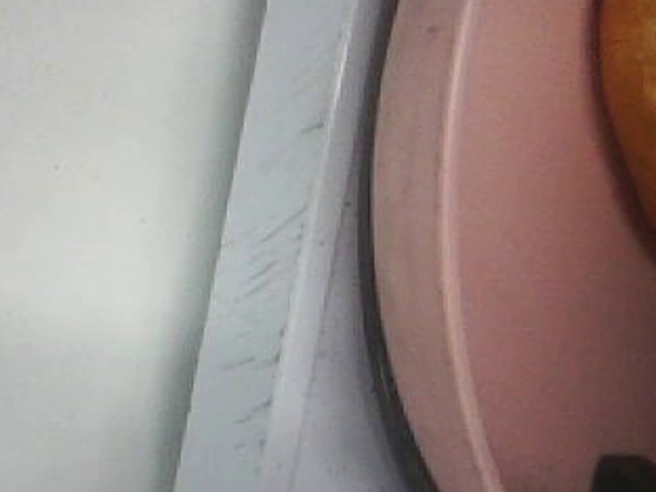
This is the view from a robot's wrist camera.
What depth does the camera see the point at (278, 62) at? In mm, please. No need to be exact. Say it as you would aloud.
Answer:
Two hundred eleven millimetres.
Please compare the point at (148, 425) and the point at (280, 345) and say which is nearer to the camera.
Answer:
The point at (280, 345).
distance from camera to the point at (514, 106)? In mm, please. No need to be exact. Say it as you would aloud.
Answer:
Two hundred thirteen millimetres.
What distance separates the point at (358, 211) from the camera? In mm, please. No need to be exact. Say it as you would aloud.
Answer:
Two hundred millimetres.
